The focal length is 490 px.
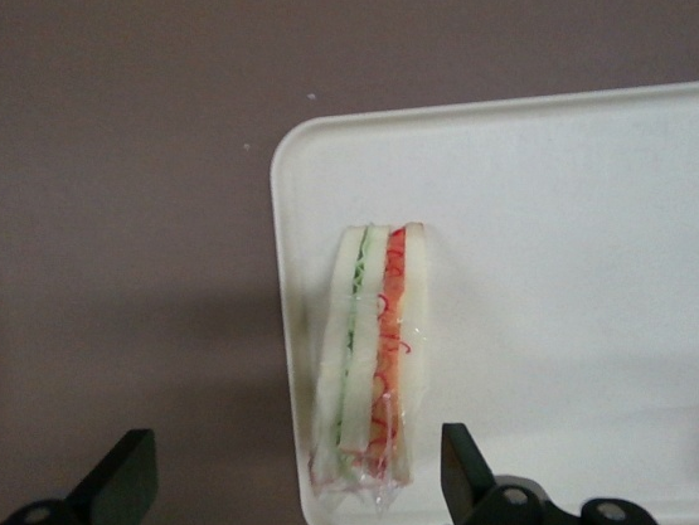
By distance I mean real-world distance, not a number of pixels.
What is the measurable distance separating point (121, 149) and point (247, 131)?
0.273 feet

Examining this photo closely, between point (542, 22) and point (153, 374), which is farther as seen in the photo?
point (153, 374)

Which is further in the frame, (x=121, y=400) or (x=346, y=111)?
(x=121, y=400)

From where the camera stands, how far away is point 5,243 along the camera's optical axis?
33.0 cm

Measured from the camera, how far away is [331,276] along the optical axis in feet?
0.997

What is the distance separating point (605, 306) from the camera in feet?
0.936

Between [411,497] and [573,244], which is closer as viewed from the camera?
[573,244]

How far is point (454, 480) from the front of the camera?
0.129 meters

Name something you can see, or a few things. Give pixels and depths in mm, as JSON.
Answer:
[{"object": "tray", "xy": [568, 232], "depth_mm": 285}, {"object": "sandwich", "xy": [372, 356], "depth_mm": 238}]

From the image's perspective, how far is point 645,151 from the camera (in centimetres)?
27.8

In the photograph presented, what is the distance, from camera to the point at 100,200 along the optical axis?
32.0 centimetres

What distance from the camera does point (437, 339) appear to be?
0.298 m

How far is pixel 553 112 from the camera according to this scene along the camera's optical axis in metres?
0.282

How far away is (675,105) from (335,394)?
25.3 cm

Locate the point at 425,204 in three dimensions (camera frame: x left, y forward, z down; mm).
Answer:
(-46, 294, -35)

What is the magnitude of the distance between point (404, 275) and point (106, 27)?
0.244 meters

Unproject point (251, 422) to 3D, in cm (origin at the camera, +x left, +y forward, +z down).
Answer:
(6.3, 31.8, 10.3)

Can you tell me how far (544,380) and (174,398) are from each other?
236mm
